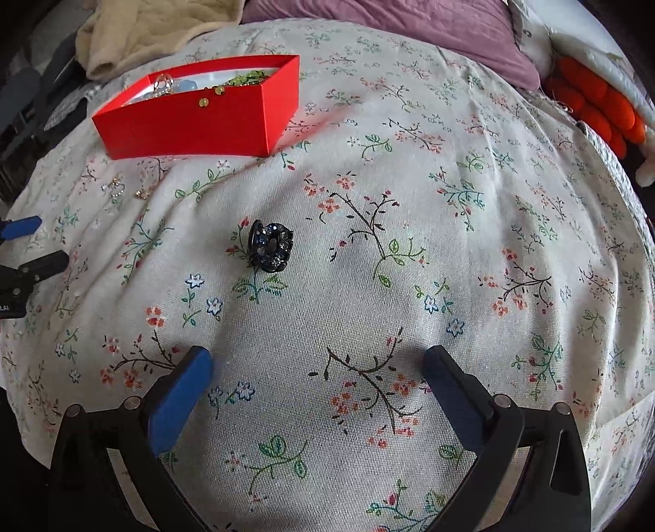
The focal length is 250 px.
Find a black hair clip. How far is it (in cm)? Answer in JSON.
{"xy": [271, 242], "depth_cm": 11.4}
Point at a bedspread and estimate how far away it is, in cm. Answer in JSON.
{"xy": [451, 211], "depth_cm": 14.5}
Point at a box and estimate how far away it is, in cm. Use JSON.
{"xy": [244, 120], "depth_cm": 13.9}
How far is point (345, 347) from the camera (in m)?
0.104
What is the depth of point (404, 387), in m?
0.096
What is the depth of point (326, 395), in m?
0.094
